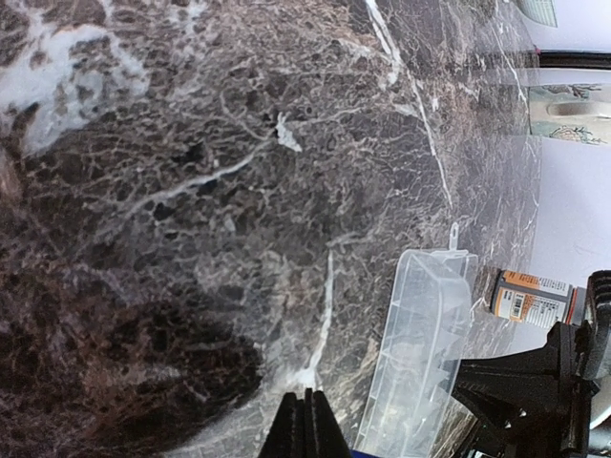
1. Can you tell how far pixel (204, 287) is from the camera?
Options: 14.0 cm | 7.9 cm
7.9 cm
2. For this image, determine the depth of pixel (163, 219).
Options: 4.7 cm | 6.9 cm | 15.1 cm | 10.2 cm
6.9 cm
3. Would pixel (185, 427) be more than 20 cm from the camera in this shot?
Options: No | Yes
No
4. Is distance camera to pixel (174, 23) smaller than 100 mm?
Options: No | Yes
Yes
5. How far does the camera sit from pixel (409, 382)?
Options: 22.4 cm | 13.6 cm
13.6 cm
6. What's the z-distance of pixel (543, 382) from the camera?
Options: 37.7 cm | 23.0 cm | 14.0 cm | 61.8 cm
14.0 cm
